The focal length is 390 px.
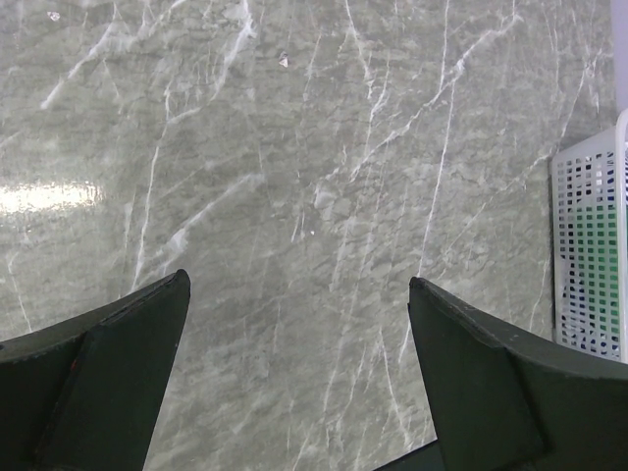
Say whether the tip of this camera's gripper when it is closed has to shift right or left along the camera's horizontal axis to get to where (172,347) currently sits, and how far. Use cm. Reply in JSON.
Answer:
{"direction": "left", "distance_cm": 4.3}

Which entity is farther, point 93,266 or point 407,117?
point 407,117

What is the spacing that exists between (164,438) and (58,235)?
17.7 cm

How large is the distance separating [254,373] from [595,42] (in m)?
0.705

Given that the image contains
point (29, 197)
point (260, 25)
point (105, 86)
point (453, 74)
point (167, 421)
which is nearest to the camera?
point (29, 197)

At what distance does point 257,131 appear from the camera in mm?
340

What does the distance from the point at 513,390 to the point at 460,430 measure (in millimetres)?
33

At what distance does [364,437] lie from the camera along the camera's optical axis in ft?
1.288

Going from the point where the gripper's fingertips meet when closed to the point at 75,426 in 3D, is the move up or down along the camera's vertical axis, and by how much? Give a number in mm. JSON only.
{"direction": "down", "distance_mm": 22}

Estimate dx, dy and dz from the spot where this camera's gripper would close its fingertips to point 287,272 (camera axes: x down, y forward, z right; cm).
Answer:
(1.4, 20.4, -1.8)

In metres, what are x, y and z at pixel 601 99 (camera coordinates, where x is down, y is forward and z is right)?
(-0.222, 0.610, 0.465)

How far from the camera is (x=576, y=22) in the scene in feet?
1.889

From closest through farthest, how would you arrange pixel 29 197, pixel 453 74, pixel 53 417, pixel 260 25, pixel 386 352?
pixel 53 417, pixel 29 197, pixel 260 25, pixel 386 352, pixel 453 74

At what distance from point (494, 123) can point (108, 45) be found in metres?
0.434

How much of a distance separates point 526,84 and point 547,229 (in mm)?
201

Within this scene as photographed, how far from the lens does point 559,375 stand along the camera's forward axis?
0.199ft

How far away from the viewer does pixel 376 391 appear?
1.312ft

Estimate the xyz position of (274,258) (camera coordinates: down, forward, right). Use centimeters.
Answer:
(1.8, 34.7, -3.5)

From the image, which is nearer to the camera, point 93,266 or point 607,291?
point 93,266

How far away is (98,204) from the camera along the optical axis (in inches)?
11.11

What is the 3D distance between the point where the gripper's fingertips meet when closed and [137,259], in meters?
0.194

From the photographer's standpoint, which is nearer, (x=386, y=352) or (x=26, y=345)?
(x=26, y=345)

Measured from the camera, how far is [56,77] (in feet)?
0.885

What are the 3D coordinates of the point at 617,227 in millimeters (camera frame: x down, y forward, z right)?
(-12, 432, 348)

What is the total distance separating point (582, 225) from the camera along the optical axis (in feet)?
1.599

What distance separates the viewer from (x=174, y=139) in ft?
1.007

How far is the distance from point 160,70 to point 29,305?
0.653ft
